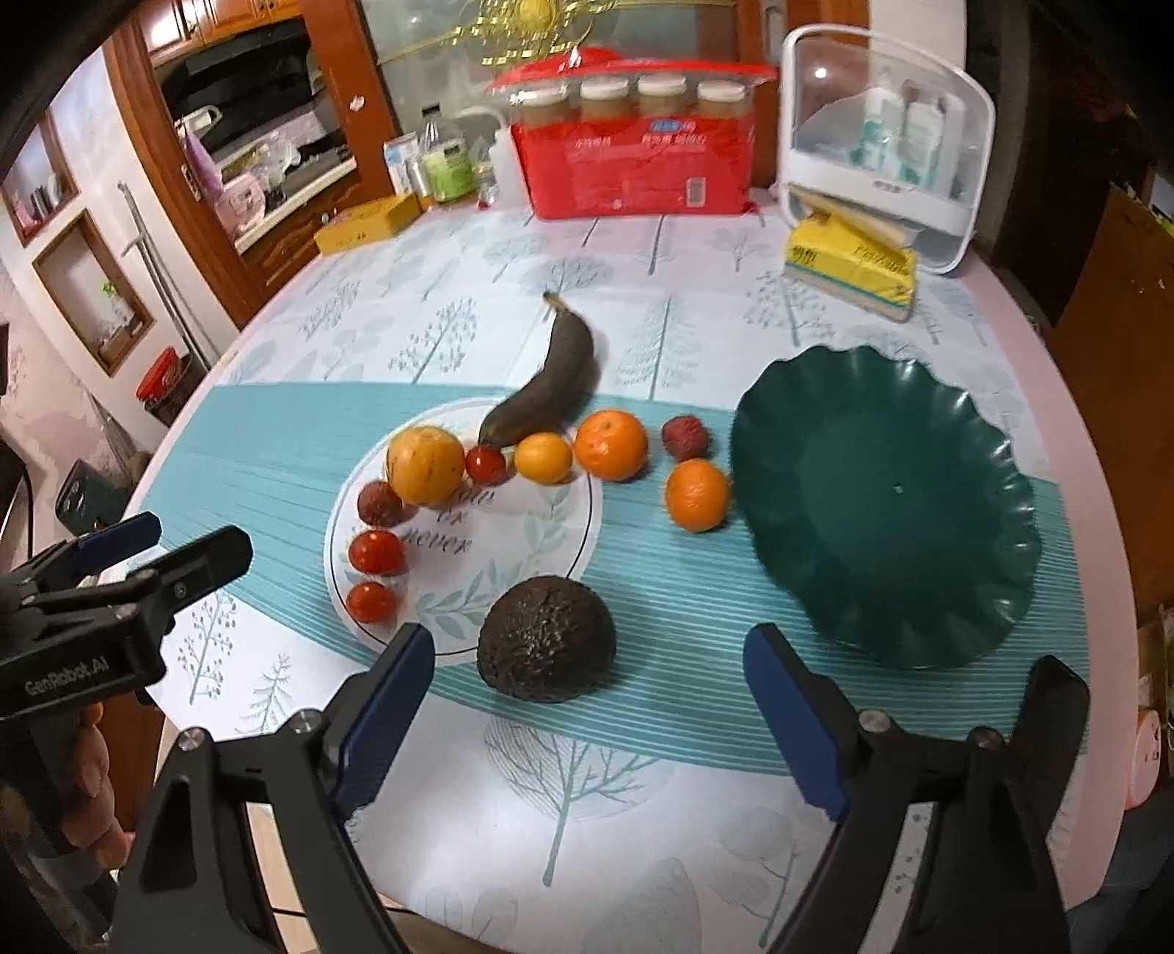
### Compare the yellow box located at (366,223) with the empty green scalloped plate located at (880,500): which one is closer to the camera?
It's the empty green scalloped plate.

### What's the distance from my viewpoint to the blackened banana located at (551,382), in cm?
The camera is 29.2 centimeters from the blackened banana located at (551,382).

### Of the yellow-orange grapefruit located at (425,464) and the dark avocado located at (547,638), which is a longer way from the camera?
I'd go with the yellow-orange grapefruit.

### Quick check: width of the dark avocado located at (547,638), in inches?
Around 2.5 inches across.

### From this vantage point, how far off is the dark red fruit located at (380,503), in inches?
10.6 inches.

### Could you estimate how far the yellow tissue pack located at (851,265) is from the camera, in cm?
It's about 32.5 centimeters away.

